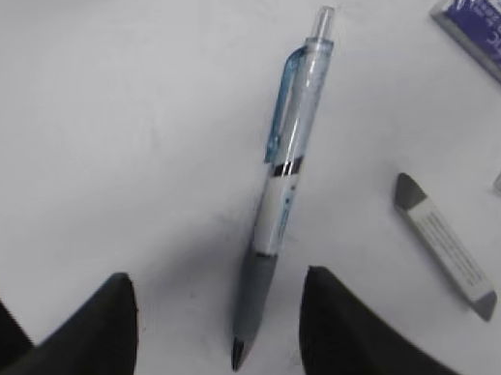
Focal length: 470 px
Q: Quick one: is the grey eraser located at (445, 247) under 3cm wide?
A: Yes
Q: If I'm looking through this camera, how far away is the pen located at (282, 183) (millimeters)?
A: Roughly 172mm.
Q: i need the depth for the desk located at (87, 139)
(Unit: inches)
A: Roughly 7.1in.
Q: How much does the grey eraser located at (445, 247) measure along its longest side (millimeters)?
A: Estimated 64mm.
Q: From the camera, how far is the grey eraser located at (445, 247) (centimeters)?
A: The grey eraser located at (445, 247) sits about 18.1cm away.
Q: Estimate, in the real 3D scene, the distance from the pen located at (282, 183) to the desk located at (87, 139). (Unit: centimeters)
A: Somewhere around 7.5cm.
